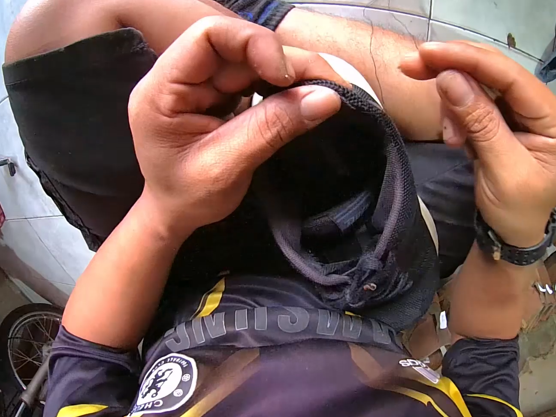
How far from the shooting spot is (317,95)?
4.21 inches

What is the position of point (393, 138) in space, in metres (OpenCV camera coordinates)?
(0.060, -0.037, 0.127)

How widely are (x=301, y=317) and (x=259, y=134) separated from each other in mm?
164

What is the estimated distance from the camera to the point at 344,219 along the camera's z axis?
173 mm

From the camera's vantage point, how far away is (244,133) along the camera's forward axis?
113mm

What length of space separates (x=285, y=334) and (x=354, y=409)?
8.7 centimetres

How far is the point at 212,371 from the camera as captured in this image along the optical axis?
0.15 metres

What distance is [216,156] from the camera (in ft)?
0.37

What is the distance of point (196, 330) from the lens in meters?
0.21

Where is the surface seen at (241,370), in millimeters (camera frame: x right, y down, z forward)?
(-26, 103, 146)

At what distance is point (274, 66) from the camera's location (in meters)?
0.09

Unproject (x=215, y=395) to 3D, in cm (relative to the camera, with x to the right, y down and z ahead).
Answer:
(-4.1, 11.2, 12.8)

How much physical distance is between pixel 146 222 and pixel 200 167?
2.69 inches

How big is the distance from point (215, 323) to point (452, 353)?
0.28 m

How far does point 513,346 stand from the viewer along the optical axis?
0.594 feet

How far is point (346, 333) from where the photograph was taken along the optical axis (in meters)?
0.21
